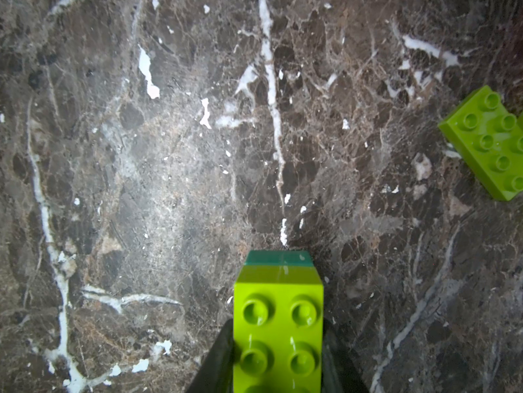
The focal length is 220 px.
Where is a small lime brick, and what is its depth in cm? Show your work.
Position in the image: (278, 291)
Opposite edges: (233, 322), (322, 322)
Size in pixels = 322 − 233 = 89 px
True size ≈ 3.2 cm
Depth = focal length × true size ÷ size in pixels = 220 × 3.2 ÷ 89 = 7.9 cm
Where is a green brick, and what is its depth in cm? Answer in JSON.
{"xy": [481, 128], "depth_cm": 13.8}
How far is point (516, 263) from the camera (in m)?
0.15
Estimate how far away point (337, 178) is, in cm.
15.1
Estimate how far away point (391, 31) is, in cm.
14.2
